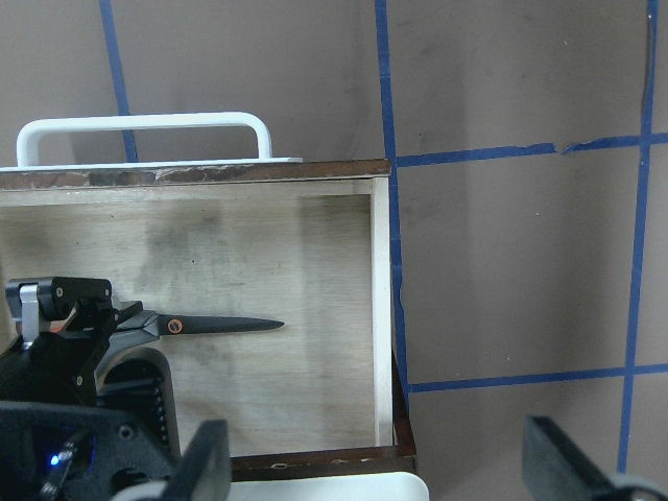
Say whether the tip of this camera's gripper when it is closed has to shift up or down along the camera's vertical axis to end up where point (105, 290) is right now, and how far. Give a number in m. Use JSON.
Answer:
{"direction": "up", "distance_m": 0.033}

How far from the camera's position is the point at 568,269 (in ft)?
1.59

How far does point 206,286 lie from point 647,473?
1.745 ft

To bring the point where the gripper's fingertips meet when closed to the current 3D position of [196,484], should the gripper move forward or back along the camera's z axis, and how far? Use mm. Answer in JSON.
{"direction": "back", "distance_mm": 47}

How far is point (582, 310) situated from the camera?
494 mm

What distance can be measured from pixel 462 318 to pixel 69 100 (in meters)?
0.44

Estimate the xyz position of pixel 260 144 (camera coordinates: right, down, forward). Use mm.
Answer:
(-53, -68, 321)

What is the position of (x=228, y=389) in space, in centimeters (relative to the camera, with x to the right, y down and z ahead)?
(-8.7, 11.1, 37.6)

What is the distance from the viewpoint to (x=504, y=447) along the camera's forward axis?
0.53m

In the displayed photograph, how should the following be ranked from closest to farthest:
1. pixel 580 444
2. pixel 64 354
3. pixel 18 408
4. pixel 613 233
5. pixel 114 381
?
1. pixel 18 408
2. pixel 114 381
3. pixel 64 354
4. pixel 613 233
5. pixel 580 444

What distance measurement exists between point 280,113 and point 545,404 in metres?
0.41

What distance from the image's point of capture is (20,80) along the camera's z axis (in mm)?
445

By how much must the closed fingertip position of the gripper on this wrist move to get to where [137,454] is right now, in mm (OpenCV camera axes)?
(-91, 22, 30)

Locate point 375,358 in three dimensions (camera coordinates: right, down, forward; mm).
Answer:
(26, 81, 351)

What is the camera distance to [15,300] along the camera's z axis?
0.25 meters

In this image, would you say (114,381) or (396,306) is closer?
(114,381)

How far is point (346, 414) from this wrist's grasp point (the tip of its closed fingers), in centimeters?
23.0

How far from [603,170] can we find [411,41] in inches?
8.66

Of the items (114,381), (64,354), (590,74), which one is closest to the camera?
(114,381)

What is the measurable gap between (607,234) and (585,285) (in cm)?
5.6

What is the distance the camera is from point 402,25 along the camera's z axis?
43.0cm

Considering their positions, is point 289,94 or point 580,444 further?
point 580,444

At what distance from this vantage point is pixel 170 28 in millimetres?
433

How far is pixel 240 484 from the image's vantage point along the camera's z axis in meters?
0.29

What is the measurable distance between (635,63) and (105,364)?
50.1cm

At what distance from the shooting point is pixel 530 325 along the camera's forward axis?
49.9 centimetres

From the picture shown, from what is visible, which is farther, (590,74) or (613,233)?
(613,233)
